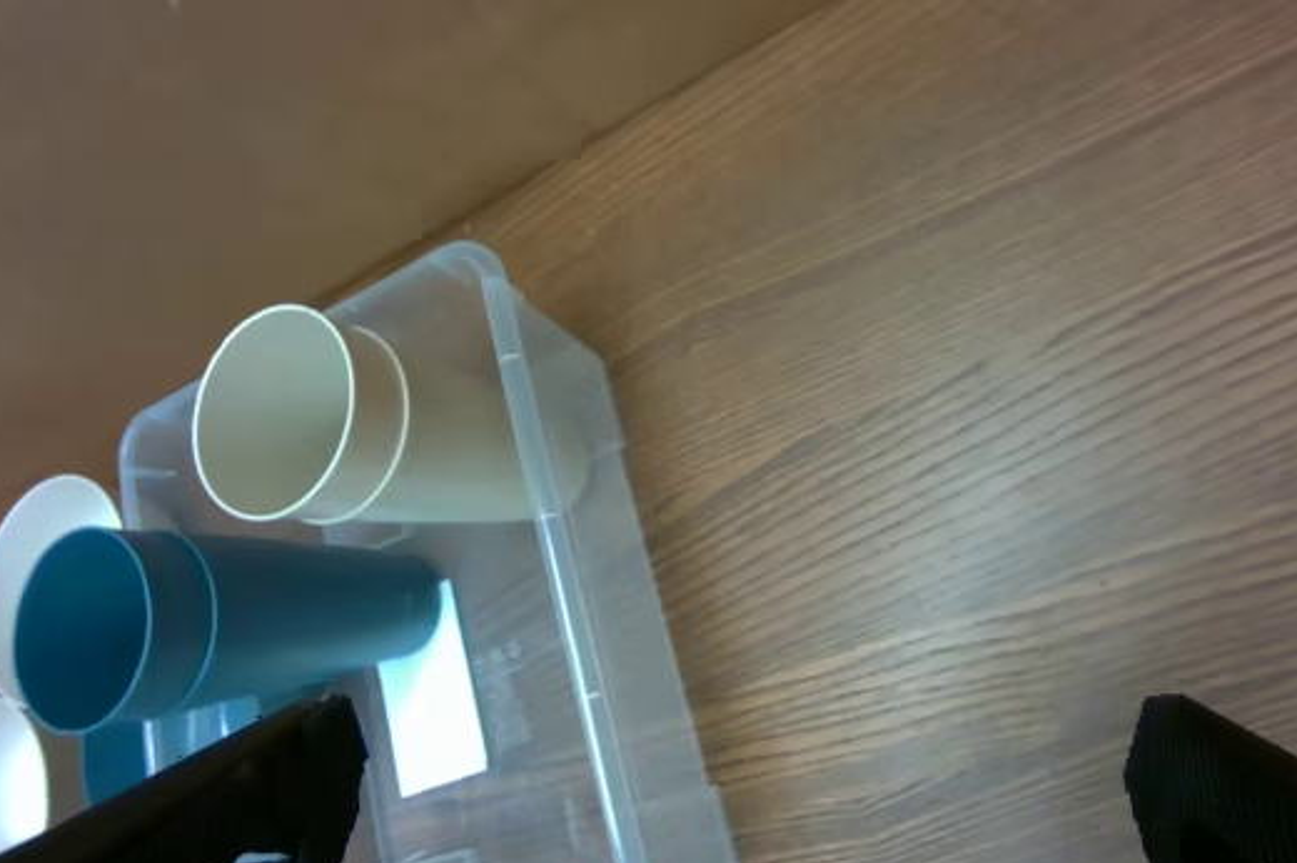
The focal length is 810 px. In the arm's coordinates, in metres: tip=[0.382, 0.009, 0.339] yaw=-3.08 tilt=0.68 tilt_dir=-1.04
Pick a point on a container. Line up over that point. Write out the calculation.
Container: pixel (567, 806)
Going straight down, the gripper lands at: (967, 620)
Offset right in the image ≈ -0.233 m
Offset up in the image ≈ -0.114 m
Image right, in the arm's axes = (cos(yaw), sin(yaw)) = (cos(-3.08), sin(-3.08)) = (-0.998, -0.062)
Image up, in the arm's axes = (-sin(yaw), cos(yaw)) = (0.062, -0.998)
Move = offset right · image right + offset up · image up = -0.233 · (-0.998, -0.062) + (-0.114) · (0.062, -0.998) = (0.225, 0.128) m
Goal = tip + move = (0.382, 0.009) + (0.225, 0.128) = (0.607, 0.137) m
Distance to move = √(0.225² + 0.128²) = 0.259 m
Lined up already (within 0.02 m)? 0.259 ≥ 0.02, so no
